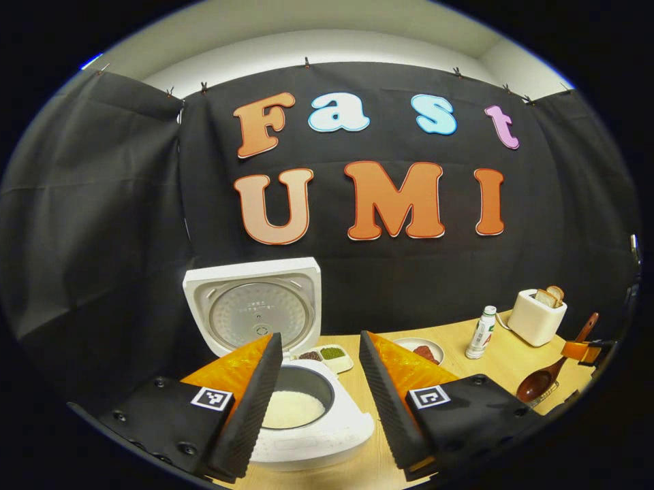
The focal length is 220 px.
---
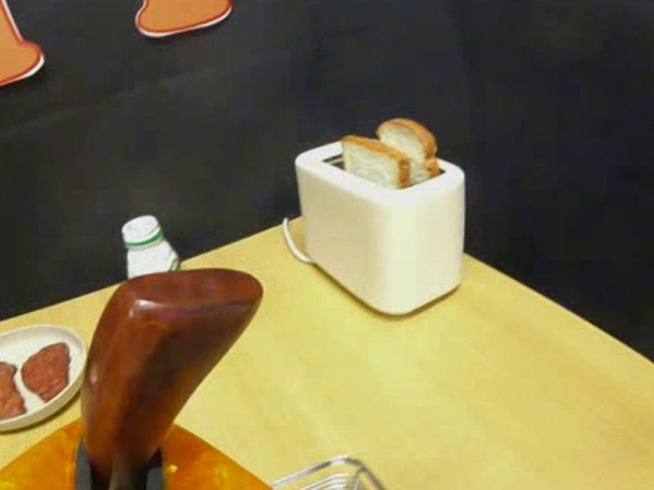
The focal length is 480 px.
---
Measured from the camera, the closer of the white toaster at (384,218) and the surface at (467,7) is the white toaster at (384,218).
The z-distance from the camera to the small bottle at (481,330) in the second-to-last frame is 46.7 cm.
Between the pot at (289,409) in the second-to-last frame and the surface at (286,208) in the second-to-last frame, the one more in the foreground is the pot at (289,409) in the second-to-last frame.
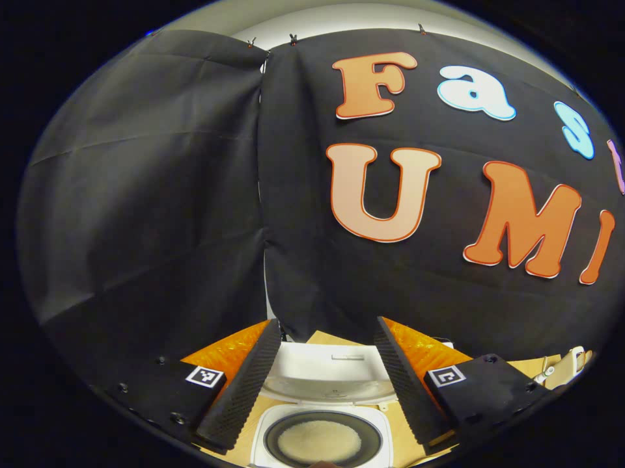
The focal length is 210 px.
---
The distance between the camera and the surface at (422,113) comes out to 42.4 cm.
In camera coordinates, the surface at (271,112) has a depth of 69.0 cm.
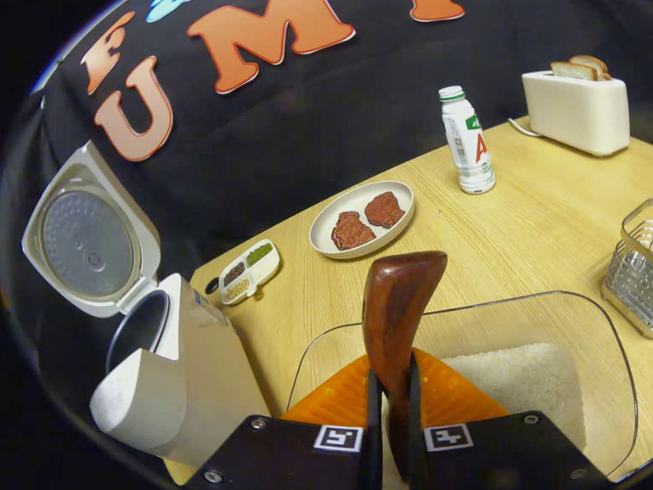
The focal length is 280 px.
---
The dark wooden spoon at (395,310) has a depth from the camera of 9.1 cm.
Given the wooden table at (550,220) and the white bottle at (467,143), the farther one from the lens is the white bottle.
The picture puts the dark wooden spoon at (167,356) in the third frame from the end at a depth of 8.2 cm.
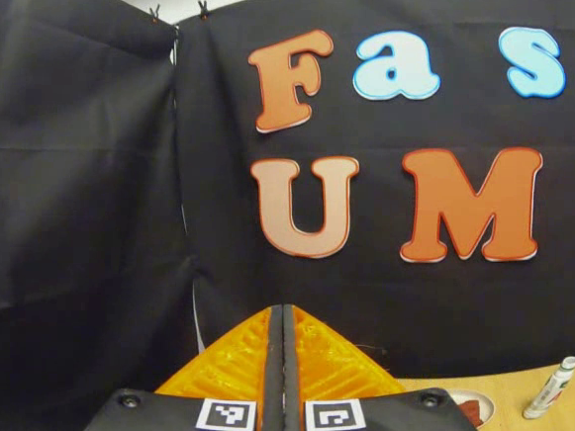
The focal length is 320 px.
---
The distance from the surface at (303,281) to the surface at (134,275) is 52.2 cm.
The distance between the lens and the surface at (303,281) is 93.5 cm.
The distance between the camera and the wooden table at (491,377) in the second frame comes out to 44.7 cm.
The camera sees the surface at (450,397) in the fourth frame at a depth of 8.6 cm.
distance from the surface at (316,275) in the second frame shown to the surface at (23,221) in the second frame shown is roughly 45.6 cm
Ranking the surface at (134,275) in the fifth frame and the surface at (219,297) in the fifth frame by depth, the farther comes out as the surface at (219,297) in the fifth frame.
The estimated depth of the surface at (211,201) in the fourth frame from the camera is 70.5 cm.
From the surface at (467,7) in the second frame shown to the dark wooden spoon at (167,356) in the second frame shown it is 96.6 cm.
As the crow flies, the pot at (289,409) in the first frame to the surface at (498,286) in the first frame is 92.8 cm.
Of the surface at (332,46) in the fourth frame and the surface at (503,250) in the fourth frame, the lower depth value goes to the surface at (503,250) in the fourth frame.
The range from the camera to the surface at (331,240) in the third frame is 73.4 cm.
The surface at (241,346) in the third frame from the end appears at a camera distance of 10.0 cm.
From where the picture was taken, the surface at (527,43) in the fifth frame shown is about 55.6 cm away.
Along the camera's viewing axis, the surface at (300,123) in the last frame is 89.1 cm out.
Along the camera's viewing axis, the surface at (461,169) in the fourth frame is 37.3 cm out.
